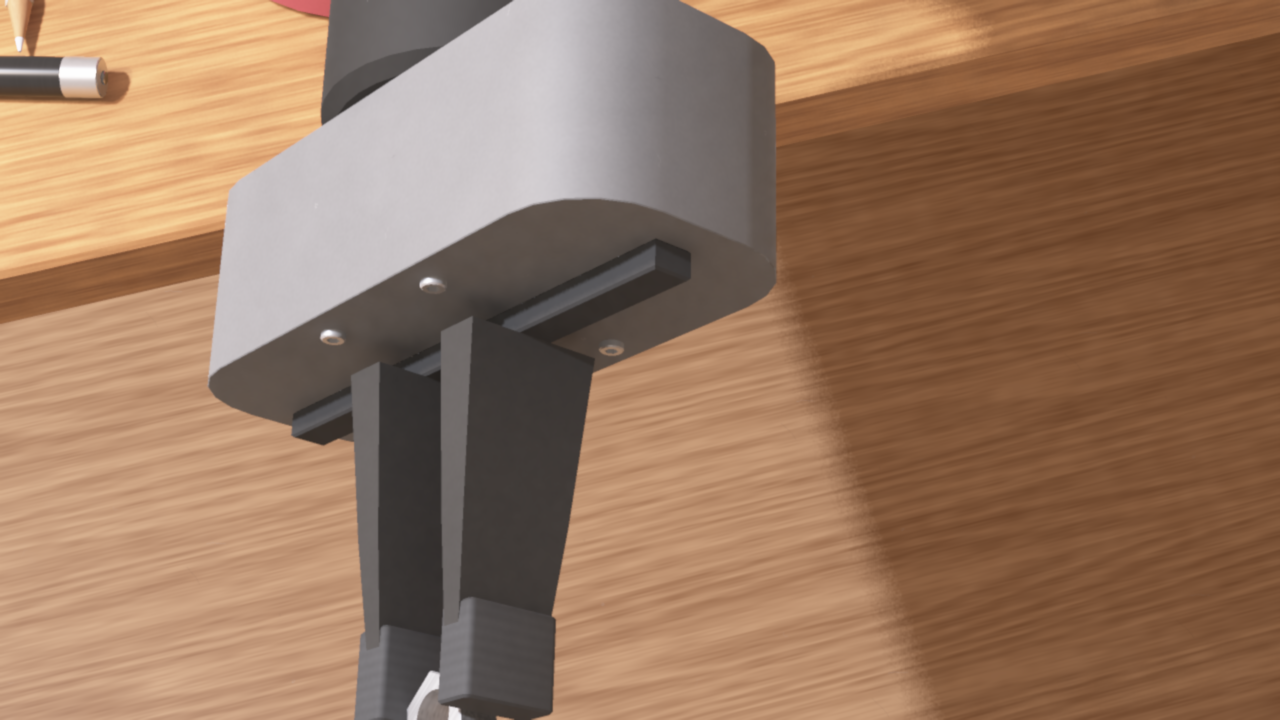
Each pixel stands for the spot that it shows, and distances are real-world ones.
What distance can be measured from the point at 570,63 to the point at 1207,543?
1.297 metres

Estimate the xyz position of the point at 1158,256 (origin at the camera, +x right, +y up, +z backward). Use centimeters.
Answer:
(42.6, 8.5, -169.5)

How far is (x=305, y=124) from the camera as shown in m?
0.721

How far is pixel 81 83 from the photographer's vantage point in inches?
28.29

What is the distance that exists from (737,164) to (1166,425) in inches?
51.52

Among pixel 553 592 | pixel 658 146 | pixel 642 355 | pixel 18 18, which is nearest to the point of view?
pixel 658 146

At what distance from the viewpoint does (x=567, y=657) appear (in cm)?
153.6

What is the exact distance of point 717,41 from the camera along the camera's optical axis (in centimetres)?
37.9

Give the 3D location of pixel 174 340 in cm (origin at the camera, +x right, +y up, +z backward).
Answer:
(-37.9, 1.6, -168.2)

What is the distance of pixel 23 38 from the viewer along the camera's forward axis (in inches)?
29.00

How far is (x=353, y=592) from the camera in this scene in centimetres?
156.6

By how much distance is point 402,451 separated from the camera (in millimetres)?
404

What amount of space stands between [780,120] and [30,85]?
26.3 centimetres

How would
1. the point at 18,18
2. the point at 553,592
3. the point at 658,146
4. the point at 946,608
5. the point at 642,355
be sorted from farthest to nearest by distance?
the point at 642,355 → the point at 946,608 → the point at 18,18 → the point at 553,592 → the point at 658,146

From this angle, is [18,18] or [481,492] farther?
[18,18]

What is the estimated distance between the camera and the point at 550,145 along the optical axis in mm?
358

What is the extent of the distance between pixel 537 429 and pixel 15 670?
1.256 meters

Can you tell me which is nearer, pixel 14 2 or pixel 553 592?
pixel 553 592

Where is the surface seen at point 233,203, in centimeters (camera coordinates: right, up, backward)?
(-8.7, 3.4, -44.4)

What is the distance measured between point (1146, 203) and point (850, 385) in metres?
0.306

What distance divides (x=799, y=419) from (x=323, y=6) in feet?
3.090

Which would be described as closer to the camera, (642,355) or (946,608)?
(946,608)

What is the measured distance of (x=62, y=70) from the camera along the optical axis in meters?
0.718
